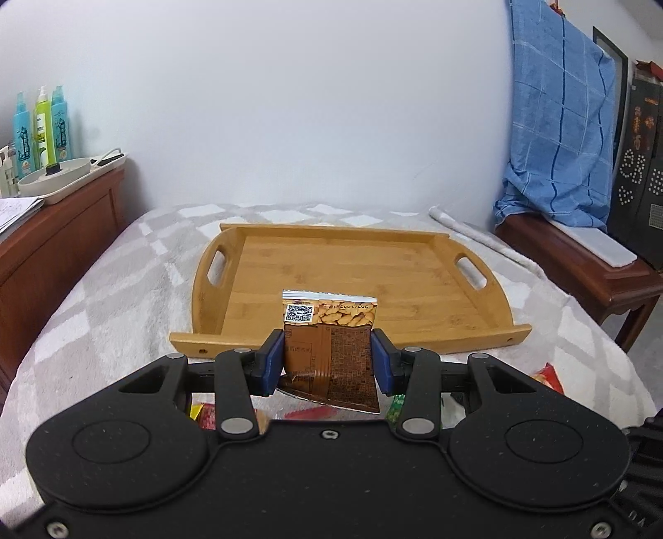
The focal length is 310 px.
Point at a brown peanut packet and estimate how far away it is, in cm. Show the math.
Position in the image: (327, 362)
Edge pixels: (328, 404), (333, 294)
Size in pixels = sqrt((333 - 328)^2 + (404 - 294)^2) = 110 px
Actual size: about 5.2 cm
Depth = focal length * actual size / size in pixels = 310 * 5.2 / 110 = 14.7 cm
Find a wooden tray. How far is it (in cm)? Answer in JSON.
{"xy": [429, 306], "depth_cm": 35.5}
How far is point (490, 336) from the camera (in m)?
0.288
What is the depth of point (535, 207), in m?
0.681
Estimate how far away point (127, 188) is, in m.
0.633
